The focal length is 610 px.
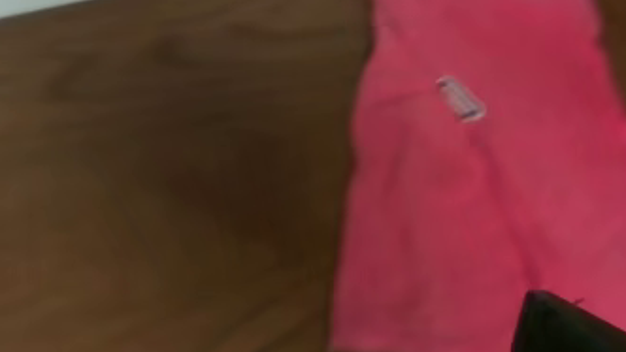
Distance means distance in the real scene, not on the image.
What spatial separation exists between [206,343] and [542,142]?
1.000ft

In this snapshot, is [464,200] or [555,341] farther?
[464,200]

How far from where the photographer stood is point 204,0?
0.538 m

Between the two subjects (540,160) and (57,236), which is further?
(540,160)

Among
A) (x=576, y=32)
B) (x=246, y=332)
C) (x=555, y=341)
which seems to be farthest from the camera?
(x=576, y=32)

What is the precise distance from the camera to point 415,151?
49.5cm

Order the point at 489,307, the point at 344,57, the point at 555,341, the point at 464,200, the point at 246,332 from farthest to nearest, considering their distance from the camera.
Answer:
1. the point at 344,57
2. the point at 464,200
3. the point at 489,307
4. the point at 246,332
5. the point at 555,341

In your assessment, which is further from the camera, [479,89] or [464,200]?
[479,89]

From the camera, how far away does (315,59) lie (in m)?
0.525

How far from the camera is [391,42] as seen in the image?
54.2 centimetres

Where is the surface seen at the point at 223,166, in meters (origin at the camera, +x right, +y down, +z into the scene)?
(-0.069, -0.007, 0.465)

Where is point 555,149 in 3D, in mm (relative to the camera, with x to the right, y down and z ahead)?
(186, -22, 516)

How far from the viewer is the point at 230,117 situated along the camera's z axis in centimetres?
48.5

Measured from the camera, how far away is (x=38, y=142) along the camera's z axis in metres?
0.448

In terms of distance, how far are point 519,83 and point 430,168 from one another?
121mm

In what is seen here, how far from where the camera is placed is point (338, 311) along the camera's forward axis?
427 millimetres

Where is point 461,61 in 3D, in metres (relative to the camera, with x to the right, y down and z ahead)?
(0.124, -0.099, 0.544)

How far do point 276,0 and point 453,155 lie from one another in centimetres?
20.6

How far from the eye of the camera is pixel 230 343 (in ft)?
1.333

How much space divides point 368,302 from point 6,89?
32.6 centimetres

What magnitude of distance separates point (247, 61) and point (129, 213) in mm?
168

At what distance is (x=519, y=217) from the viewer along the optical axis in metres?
0.481

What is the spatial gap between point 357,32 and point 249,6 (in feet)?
0.323
